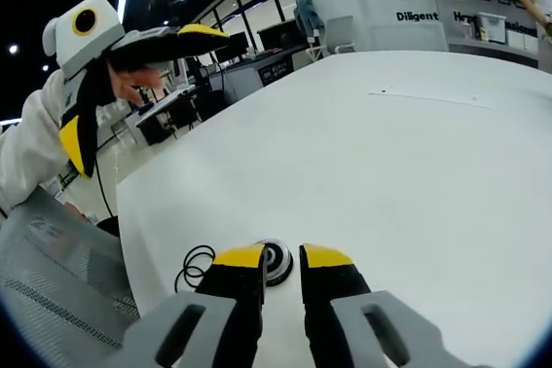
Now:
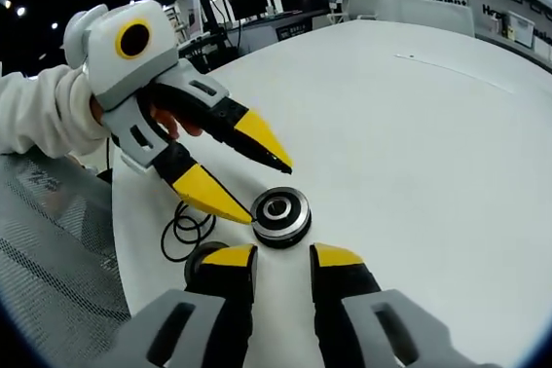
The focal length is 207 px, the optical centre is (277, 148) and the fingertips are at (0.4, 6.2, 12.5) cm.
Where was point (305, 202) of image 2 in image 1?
[286, 250]
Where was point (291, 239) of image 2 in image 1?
[279, 278]
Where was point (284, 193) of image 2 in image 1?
[270, 244]
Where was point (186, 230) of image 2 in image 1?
[194, 277]
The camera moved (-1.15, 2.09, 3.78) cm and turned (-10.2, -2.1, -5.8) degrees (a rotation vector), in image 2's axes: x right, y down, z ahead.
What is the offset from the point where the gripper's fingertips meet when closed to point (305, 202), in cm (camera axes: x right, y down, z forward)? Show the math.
In image 1: (286, 250)
Lens distortion: small
With the camera's turn undone = (286, 250) rotated by (10.2, 2.1, 5.8) degrees = (285, 208)
Disparity in x = 285 - 305 = -20 px
Pixels from centre = 285 - 277 = 8 px
Depth = (focal length × move right - pixels from centre × move ahead) / disparity = (207 × (-1.15) - 8 × 3.78) / (-20) = (-238.05 - 30.24) / (-20) = -268.29 / (-20) = 13.4 cm
Right of the camera = (x - centre x) × depth / focal length = (305 - 277) × 13.4 / 207 = 1.8 cm
Down from the camera = (y - centre y) × depth / focal length = (202 - 148) × 13.4 / 207 = 3.5 cm
From the fingertips = (right, down, depth) - fingertips = (1.8, 3.5, 13.4) - (0.4, 6.2, 12.5) = (1.4, -2.7, 0.9) cm
Between the fingers? no
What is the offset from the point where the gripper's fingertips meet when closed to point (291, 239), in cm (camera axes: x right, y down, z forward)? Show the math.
In image 1: (279, 278)
Lens distortion: too large to triangulate
Estimated depth ≈ 12.3 cm
Right of the camera ≈ 0.9 cm
Down from the camera ≈ 5.8 cm
From the fingertips = (right, down, depth) - fingertips = (0.9, 5.8, 12.3) - (0.4, 6.2, 12.5) = (0.5, -0.4, -0.2) cm
Between the fingers? yes
